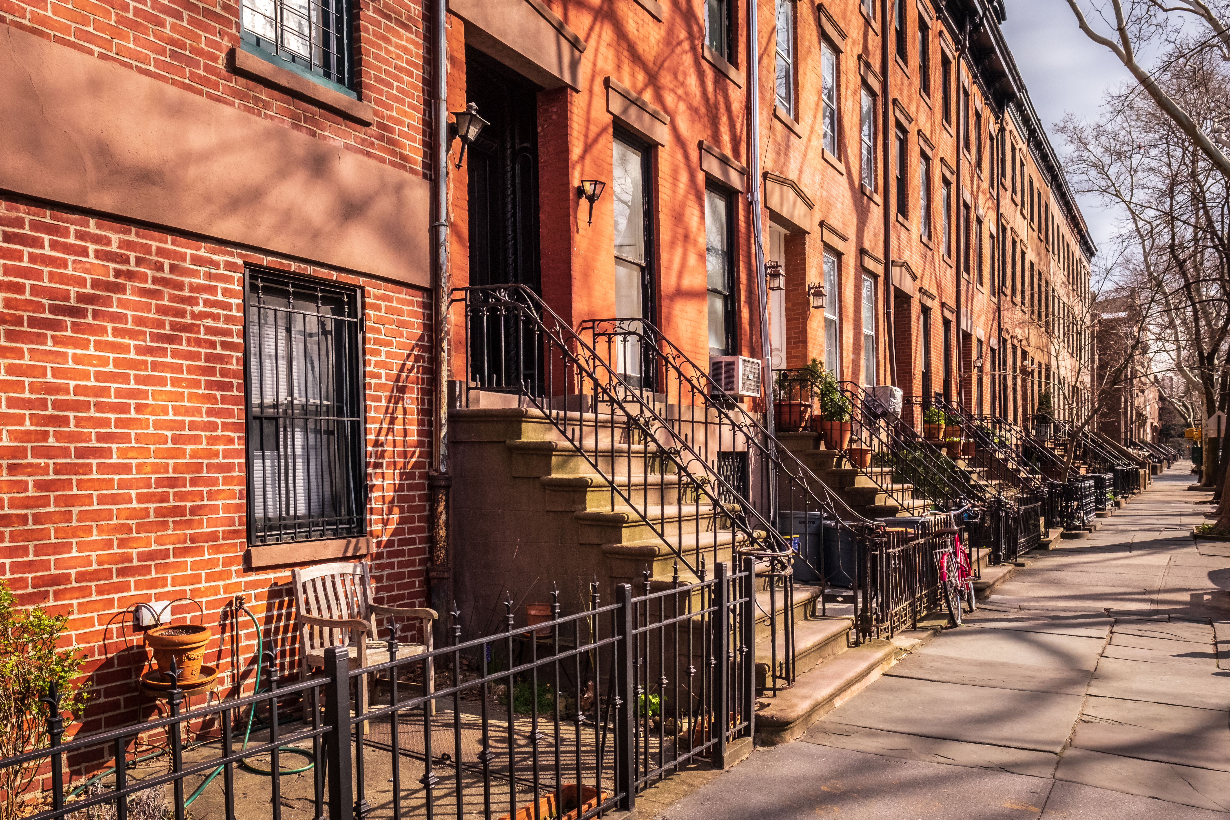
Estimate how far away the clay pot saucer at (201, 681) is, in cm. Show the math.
Endpoints: (140, 684), (217, 678)
True span: about 38.2 cm
Span in the image = sqrt((217 - 140)^2 + (684 - 678)^2) = 77 px
Focal length: about 910 px
Depth = focal length * true span / span in the image = 910 * 38.2 / 77 = 451.5 cm
